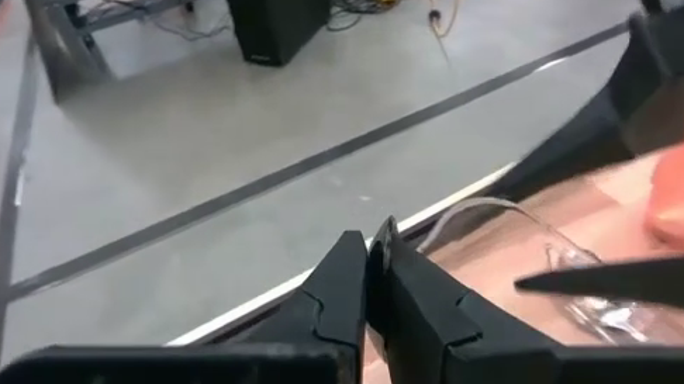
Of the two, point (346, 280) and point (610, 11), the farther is point (610, 11).
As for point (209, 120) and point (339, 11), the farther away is point (339, 11).
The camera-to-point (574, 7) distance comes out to 8 feet.
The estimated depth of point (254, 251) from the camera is 5 feet.
